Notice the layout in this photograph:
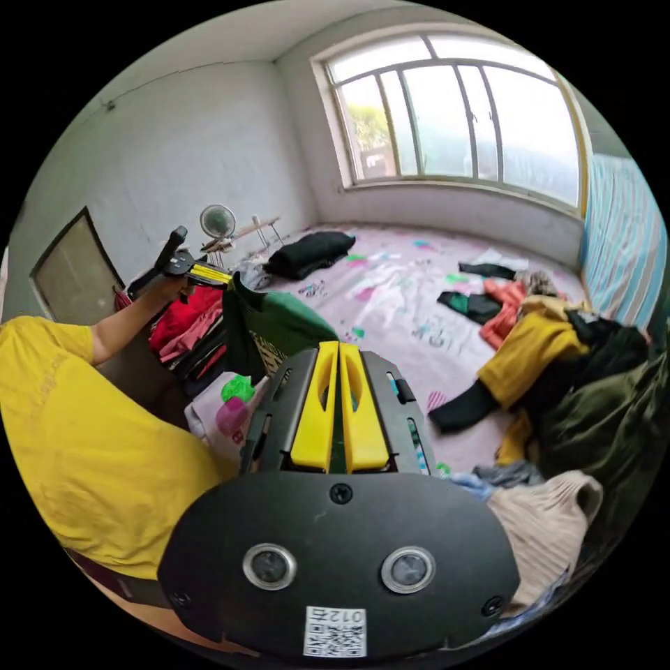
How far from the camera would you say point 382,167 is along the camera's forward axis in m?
1.984

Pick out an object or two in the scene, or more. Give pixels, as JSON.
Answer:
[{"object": "shirt", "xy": [283, 324]}]

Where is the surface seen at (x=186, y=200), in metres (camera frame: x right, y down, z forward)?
(-1.793, -1.716, 1.618)

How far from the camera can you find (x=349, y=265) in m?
1.487

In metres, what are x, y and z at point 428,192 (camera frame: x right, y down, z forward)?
(1.034, -1.594, 1.611)

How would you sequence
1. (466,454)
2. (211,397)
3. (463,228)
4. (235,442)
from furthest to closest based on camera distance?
(463,228) → (211,397) → (235,442) → (466,454)

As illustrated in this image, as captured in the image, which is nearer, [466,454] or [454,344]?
[466,454]

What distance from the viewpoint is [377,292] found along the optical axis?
1130 millimetres

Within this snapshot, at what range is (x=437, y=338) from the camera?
30.72 inches

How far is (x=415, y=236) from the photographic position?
1.697 meters

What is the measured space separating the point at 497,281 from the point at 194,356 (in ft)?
6.115

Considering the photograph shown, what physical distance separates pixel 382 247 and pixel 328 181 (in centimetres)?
184.9

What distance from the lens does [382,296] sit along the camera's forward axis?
1084 mm

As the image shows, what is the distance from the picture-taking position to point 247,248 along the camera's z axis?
211.1cm

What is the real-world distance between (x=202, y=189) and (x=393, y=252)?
2.452 m

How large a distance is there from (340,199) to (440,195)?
1511 mm

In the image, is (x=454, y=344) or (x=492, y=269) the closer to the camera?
(x=454, y=344)

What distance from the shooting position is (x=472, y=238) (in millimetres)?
1489
